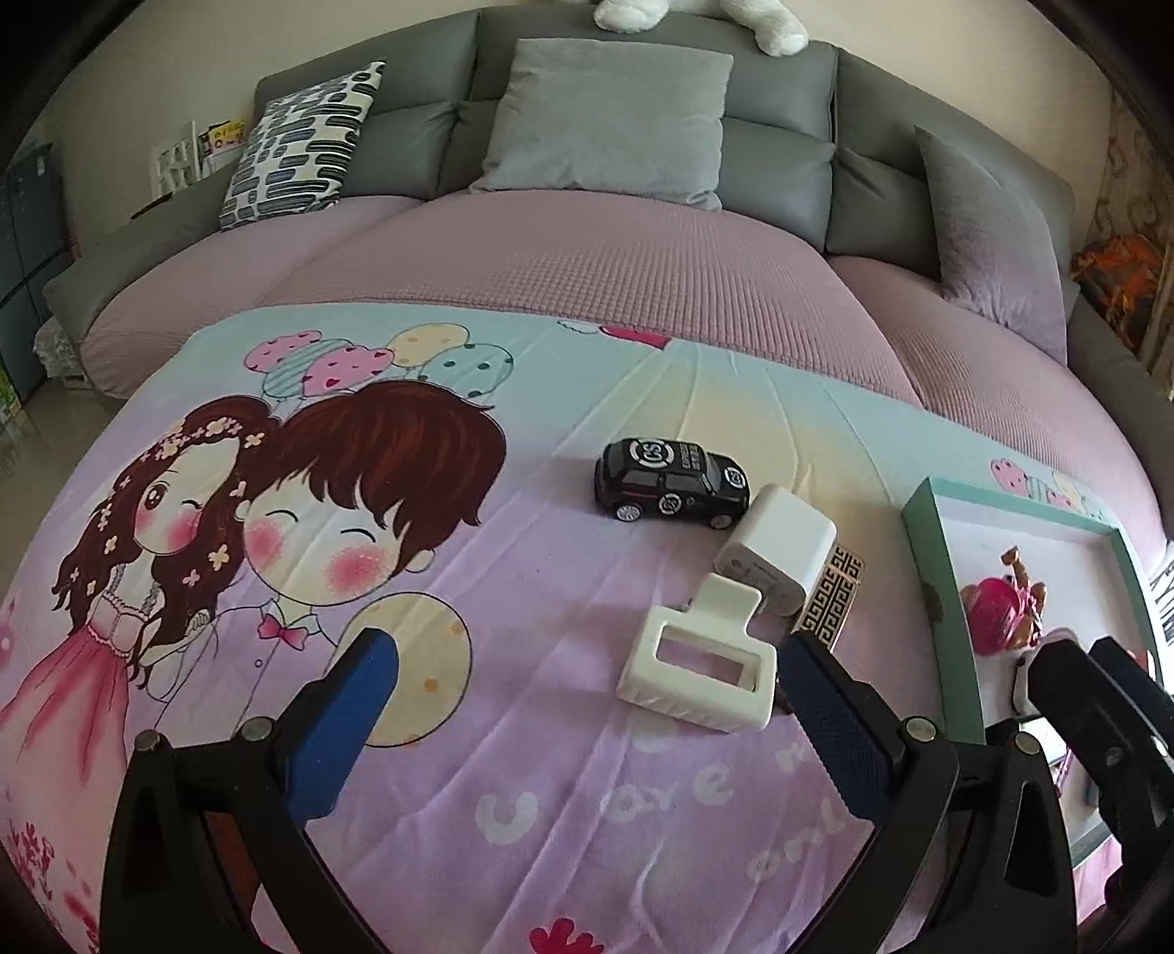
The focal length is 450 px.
**Question:** Would the tray at (947, 602) be left of centre in a horizontally flipped copy of this image? Answer in JSON.
**Answer:** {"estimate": "yes"}

**Question:** If air were blown at the white charger plug from the photo's middle outward, which way would the white charger plug be pushed, right or left? Answer in JSON.
**Answer:** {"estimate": "right"}

